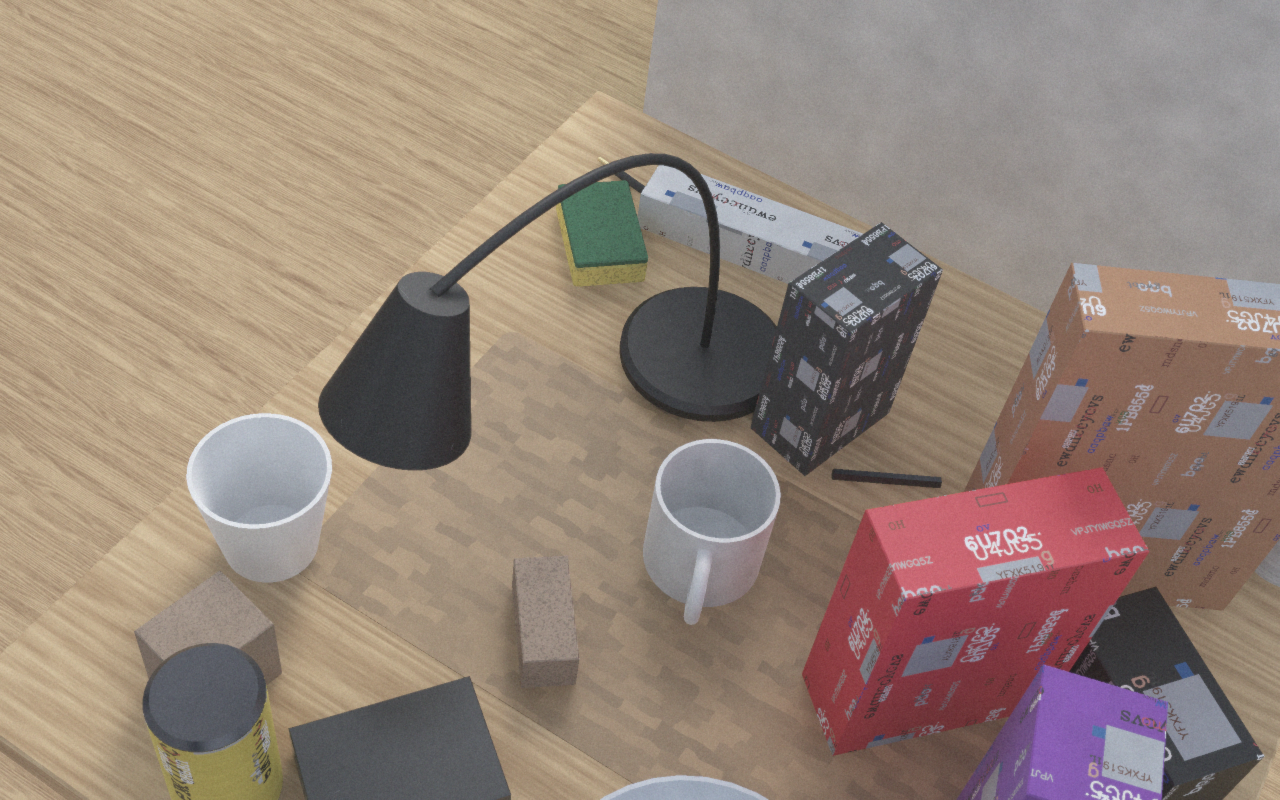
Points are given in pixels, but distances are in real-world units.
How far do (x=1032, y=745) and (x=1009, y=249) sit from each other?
67.7 cm

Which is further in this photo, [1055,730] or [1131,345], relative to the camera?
[1131,345]

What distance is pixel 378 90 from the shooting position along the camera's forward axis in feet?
8.97

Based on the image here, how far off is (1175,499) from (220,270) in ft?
5.88

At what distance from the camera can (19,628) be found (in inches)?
78.84

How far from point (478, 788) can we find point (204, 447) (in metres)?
0.28

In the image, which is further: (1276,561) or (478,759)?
(1276,561)

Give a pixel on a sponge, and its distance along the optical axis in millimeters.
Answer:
(602, 235), 1209 millimeters

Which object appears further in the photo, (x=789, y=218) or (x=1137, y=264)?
(x=1137, y=264)

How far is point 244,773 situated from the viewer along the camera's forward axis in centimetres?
85.1

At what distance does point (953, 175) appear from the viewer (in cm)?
135.6

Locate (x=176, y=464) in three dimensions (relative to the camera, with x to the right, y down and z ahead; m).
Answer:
(-0.669, 0.093, 2.189)

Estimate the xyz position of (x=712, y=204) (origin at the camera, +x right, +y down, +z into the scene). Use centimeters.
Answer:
(4.8, -13.0, 101.1)

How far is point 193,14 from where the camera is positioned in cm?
281.1

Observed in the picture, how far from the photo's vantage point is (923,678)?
36.14 inches

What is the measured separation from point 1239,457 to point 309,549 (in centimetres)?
59.7

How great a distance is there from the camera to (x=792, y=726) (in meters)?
0.99

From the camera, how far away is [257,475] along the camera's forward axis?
1.03 meters
